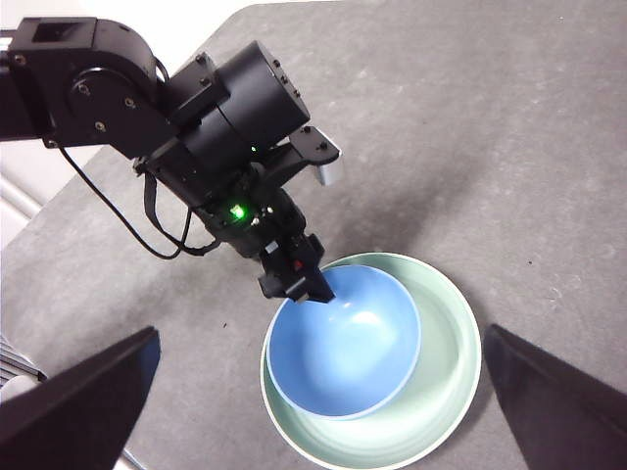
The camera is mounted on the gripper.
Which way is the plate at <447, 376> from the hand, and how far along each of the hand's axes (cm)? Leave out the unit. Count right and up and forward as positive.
[10.6, -17.7, 20.3]
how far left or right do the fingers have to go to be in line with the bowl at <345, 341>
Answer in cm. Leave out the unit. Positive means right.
2.2
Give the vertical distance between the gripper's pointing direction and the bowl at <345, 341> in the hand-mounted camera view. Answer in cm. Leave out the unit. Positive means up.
-17.1
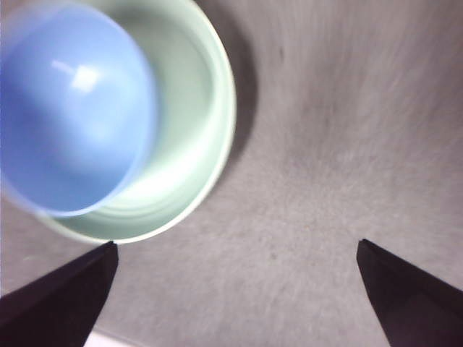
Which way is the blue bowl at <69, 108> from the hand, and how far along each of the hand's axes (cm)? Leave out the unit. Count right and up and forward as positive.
[-14.1, 2.3, 17.0]
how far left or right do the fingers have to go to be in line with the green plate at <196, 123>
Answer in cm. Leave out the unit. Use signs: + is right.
-3.3
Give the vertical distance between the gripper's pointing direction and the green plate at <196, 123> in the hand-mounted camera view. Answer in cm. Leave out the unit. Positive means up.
1.5
